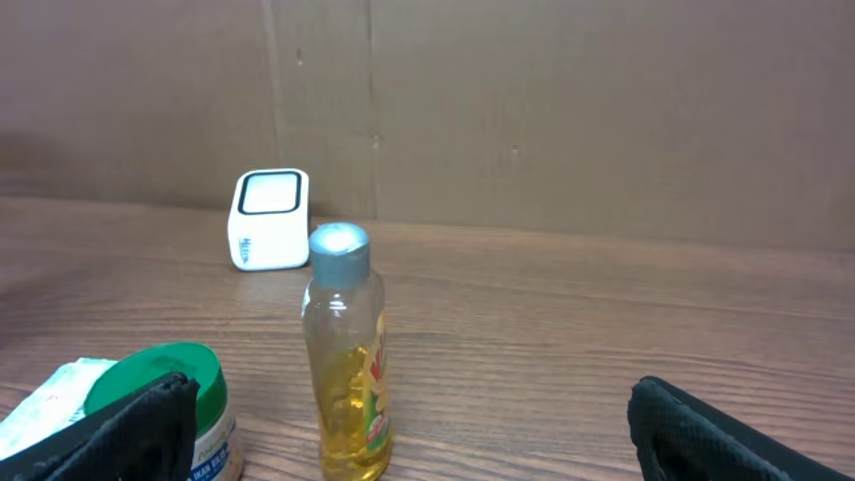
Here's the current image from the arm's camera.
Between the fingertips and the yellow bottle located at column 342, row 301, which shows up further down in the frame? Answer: The fingertips
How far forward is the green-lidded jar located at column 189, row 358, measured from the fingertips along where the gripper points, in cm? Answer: 13 cm
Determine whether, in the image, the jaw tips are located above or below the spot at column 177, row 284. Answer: Below
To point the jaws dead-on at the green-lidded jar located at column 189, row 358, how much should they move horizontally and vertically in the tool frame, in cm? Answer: Left by 14 cm and down by 10 cm
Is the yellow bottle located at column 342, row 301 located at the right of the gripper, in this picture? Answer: No
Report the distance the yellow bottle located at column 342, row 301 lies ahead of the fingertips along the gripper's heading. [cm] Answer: 12 cm
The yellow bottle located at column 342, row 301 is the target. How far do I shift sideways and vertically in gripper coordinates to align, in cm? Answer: Left by 4 cm and down by 5 cm
